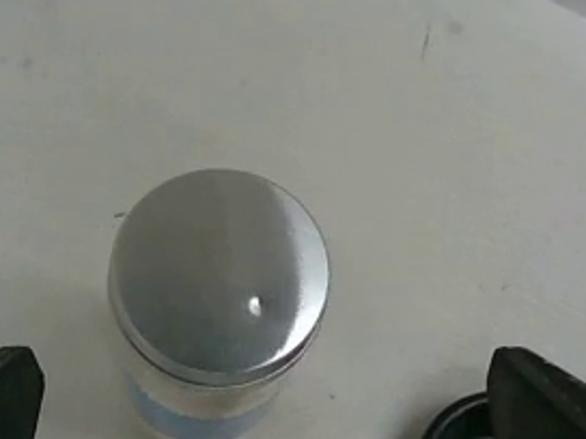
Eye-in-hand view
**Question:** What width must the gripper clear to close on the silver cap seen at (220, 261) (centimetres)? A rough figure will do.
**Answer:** Around 6 cm

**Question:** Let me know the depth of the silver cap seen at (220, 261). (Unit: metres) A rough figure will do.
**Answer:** Around 0.21 m

